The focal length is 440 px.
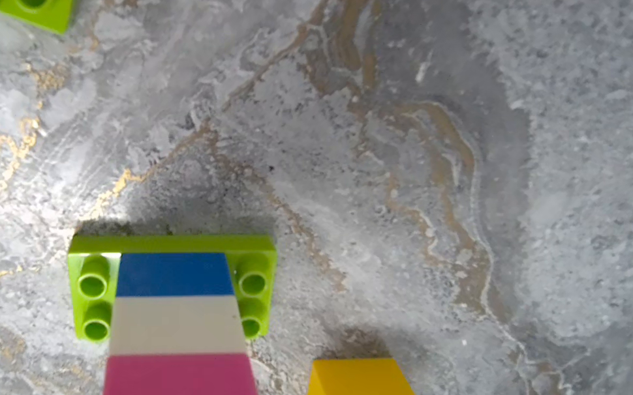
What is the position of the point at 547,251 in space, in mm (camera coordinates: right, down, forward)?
(71, 17, 172)

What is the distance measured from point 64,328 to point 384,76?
0.393 ft

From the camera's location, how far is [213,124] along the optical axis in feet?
0.378

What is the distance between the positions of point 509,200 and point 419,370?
6.8 centimetres

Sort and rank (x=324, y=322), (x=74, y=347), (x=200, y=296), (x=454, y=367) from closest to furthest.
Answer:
1. (x=200, y=296)
2. (x=74, y=347)
3. (x=324, y=322)
4. (x=454, y=367)

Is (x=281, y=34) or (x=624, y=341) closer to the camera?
(x=281, y=34)

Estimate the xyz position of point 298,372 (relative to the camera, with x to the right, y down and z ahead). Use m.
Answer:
(-0.008, 0.061, 0.166)

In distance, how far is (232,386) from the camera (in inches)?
3.33

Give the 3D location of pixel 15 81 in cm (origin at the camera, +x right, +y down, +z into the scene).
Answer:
(-7.3, -2.7, 9.3)

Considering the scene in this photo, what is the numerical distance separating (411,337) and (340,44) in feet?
0.340

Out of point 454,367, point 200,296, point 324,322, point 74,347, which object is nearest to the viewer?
point 200,296

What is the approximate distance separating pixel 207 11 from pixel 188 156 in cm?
3.5

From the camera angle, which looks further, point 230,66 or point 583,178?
point 583,178

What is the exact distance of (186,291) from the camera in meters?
0.105

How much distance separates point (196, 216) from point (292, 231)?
0.030 m

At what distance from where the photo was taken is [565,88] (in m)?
0.145

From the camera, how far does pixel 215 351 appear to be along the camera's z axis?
0.091m

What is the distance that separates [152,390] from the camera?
7.8cm

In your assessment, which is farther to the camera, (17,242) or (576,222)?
(576,222)

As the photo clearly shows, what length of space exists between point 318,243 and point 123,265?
61mm

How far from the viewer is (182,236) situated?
0.410ft

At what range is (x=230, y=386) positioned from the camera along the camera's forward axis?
85mm

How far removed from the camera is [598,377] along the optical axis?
21.2cm
